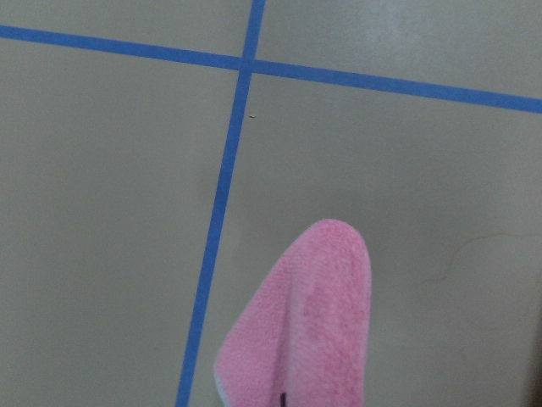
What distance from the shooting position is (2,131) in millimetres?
321

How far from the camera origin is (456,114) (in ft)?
0.924

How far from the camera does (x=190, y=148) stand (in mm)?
303

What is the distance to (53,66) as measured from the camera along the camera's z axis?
12.45 inches

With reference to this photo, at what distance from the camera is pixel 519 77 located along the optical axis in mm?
277

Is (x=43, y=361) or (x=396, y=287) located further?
(x=43, y=361)

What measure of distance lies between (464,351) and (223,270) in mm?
184

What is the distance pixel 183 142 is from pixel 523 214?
0.835 ft

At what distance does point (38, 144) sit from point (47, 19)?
10.2 centimetres

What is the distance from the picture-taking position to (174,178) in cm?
30.5

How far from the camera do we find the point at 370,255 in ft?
0.945

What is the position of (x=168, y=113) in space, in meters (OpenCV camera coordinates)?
(-0.080, -0.069, 0.305)

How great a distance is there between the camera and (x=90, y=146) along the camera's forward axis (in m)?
0.312

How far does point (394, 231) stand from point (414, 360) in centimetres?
9.5

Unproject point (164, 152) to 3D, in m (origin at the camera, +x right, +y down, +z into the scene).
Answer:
(-0.084, -0.039, 0.306)

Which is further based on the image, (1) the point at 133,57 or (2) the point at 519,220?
(1) the point at 133,57

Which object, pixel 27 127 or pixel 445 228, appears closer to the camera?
pixel 445 228

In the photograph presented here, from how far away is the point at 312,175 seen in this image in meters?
0.293

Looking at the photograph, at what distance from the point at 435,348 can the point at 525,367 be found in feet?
0.206

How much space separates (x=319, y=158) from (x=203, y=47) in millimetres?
124

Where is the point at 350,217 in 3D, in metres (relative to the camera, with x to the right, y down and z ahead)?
(0.058, 0.011, 0.290)
